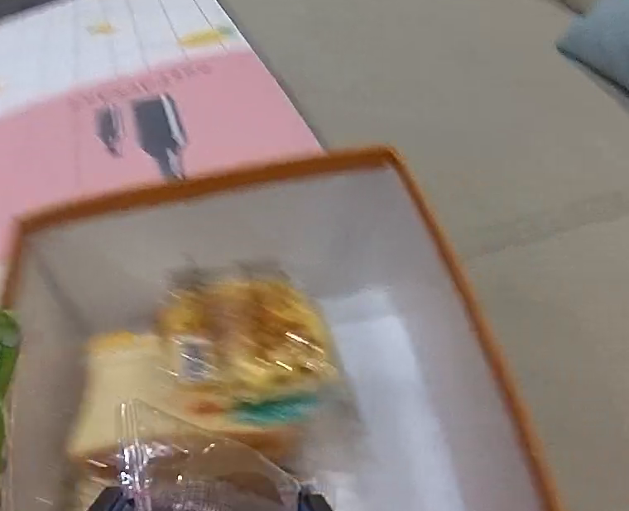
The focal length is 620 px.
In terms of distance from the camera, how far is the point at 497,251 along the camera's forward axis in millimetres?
438

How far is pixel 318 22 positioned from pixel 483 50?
21.8 centimetres

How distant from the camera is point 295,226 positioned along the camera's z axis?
0.360 m

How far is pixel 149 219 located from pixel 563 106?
426mm

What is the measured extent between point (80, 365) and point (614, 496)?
327 millimetres

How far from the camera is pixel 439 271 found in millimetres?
294

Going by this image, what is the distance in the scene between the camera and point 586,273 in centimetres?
41.7

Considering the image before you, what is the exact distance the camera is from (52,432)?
0.292m

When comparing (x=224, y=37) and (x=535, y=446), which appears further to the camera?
(x=224, y=37)

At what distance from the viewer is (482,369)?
0.252 m

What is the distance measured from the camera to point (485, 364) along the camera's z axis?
248mm

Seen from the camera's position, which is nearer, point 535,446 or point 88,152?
point 535,446

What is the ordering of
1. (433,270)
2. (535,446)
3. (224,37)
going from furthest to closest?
(224,37), (433,270), (535,446)

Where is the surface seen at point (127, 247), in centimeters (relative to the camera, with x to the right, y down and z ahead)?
(-10.6, -0.6, 34.3)

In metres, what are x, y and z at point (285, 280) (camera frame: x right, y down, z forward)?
(-0.016, 0.014, 0.350)

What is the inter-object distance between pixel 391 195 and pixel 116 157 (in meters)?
0.320

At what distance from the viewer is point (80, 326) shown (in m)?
0.375
